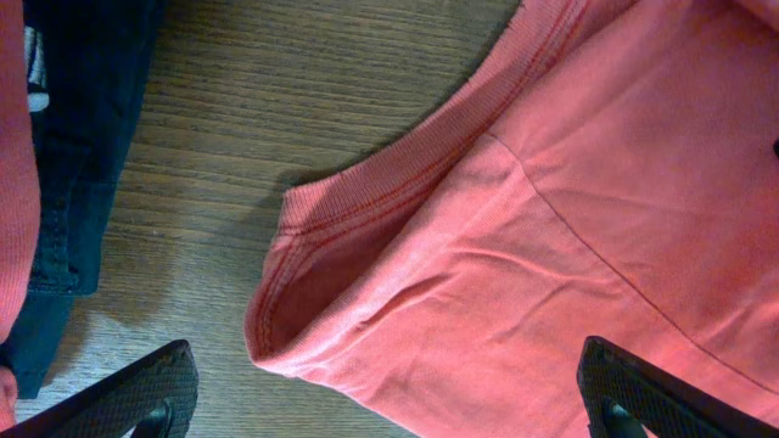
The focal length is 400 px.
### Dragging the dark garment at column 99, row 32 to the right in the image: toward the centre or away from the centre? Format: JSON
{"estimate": "toward the centre"}

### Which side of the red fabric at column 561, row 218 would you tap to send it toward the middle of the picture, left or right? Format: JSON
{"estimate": "right"}

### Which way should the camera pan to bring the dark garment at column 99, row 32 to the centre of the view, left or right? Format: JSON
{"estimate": "left"}

